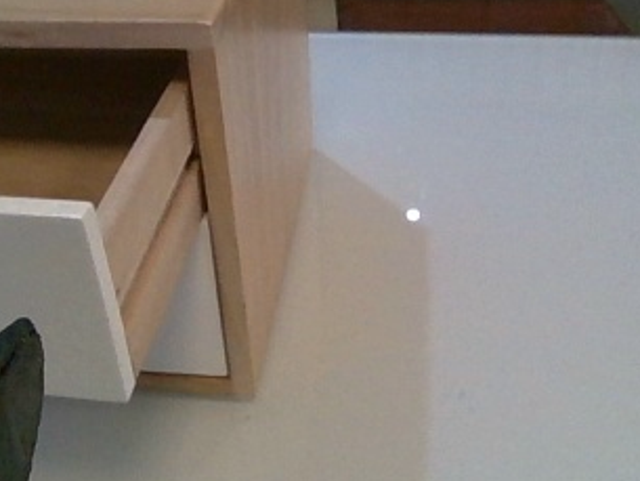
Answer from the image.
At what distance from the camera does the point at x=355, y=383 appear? 47.0 centimeters or so.
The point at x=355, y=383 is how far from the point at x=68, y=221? Estimated: 25.9 centimeters.
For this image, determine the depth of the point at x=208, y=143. Looks like 34.8 centimeters.
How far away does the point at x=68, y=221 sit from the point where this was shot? About 24.3 centimeters from the camera.
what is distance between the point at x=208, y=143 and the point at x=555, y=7 It's about 91.1 centimeters.
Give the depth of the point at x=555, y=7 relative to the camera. The depth is 113.1 centimeters.
